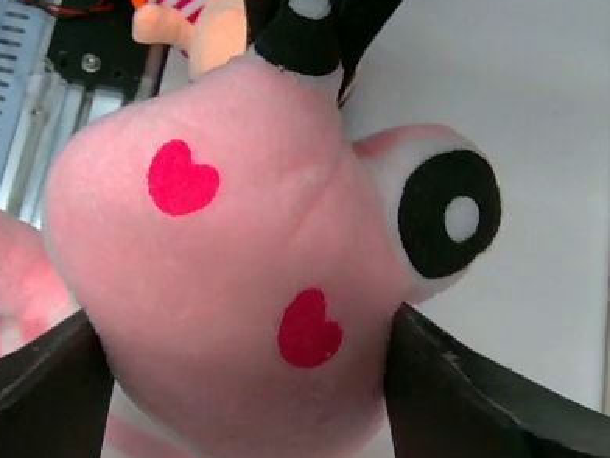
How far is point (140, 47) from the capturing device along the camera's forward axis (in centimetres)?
44.2

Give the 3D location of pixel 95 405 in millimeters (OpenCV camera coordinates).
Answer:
(-44, 37, 124)

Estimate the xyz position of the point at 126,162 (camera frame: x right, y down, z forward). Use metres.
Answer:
(-0.035, -0.013, 0.117)

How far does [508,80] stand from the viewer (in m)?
0.485

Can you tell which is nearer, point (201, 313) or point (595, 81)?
point (201, 313)

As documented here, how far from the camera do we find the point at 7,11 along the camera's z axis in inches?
17.35

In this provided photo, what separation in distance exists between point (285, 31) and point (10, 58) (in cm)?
38.8

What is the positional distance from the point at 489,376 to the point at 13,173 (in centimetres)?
40.6

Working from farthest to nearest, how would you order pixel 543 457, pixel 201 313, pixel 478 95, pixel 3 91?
pixel 478 95 → pixel 3 91 → pixel 201 313 → pixel 543 457

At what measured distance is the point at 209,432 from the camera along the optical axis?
0.122m

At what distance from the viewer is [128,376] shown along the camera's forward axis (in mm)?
120

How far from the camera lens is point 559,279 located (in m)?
0.461

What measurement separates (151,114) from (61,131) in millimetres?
346

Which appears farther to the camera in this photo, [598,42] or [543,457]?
[598,42]

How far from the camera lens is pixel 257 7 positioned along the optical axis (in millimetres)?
129

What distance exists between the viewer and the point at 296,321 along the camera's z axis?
0.115 metres

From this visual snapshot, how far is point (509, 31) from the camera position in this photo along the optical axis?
492 millimetres

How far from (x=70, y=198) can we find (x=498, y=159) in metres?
0.403

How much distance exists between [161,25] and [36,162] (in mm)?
136

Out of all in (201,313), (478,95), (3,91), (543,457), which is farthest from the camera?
(478,95)

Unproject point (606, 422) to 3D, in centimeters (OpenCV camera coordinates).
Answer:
(3.9, 2.5, 8.2)

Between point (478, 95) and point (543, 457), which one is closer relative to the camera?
point (543, 457)

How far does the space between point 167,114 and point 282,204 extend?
0.100ft
